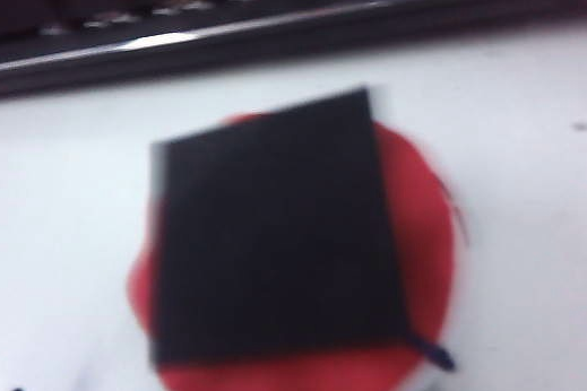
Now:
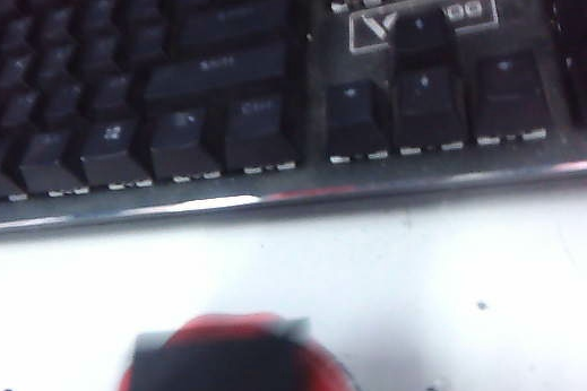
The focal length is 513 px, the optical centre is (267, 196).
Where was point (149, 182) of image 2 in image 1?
[200, 4]
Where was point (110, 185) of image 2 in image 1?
[154, 10]
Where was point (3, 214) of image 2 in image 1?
[33, 49]
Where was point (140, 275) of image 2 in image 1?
[184, 118]
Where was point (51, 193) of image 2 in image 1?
[86, 24]
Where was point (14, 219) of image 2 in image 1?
[45, 54]
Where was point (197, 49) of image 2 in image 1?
out of view
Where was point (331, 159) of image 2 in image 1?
out of view
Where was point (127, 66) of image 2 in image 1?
out of view
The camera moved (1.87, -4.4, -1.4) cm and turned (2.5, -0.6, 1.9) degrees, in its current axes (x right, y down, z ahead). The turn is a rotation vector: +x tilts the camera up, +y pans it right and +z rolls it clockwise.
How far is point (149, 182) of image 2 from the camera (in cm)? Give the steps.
Match in image 1: (200, 4)
Lens distortion: small
Corrected for the turn = (200, 4) rotated by (-2.5, 0.6, -1.9) degrees = (201, 32)
Disparity in y = 32 − 182 = -150 px
Pixels from centre = 32 − 196 = -164 px
Depth = (focal length × move down − pixels from centre × move ahead) ÷ disparity = (513 × (-4.4) − (-164) × (-1.4)) ÷ (-150) = (-2257.2 − 229.6) ÷ (-150) = -2486.8 ÷ (-150) = 16.6 cm
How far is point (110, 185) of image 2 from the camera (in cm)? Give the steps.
Match in image 1: (154, 10)
Lens distortion: small
Corrected for the turn = (154, 10) rotated by (-2.5, 0.6, -1.9) degrees = (156, 39)
Disparity in y = 39 − 185 = -146 px
Pixels from centre = 39 − 196 = -157 px
Depth = (focal length × move down − pixels from centre × move ahead) ÷ disparity = (513 × (-4.4) − (-157) × (-1.4)) ÷ (-146) = (-2257.2 − 219.8) ÷ (-146) = -2477 ÷ (-146) = 17.0 cm
